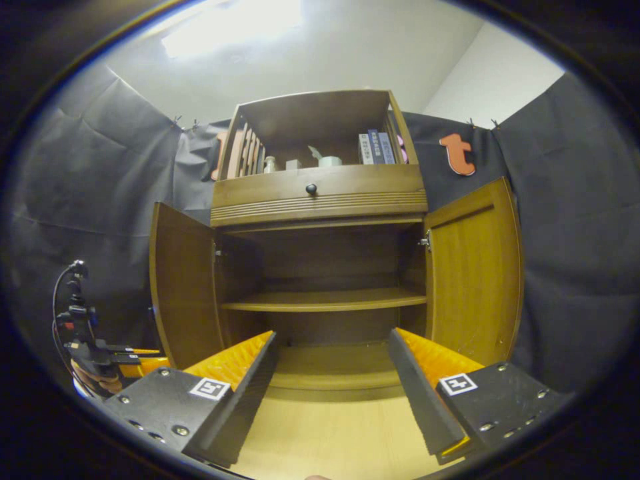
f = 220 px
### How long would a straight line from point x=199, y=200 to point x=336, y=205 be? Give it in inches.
28.2 inches.

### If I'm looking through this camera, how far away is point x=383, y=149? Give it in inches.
30.6 inches.

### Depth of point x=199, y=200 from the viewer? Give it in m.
0.881 metres.

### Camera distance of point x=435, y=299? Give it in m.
0.460 metres.

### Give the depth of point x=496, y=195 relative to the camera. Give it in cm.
23.3 centimetres.

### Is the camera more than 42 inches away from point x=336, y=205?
No.

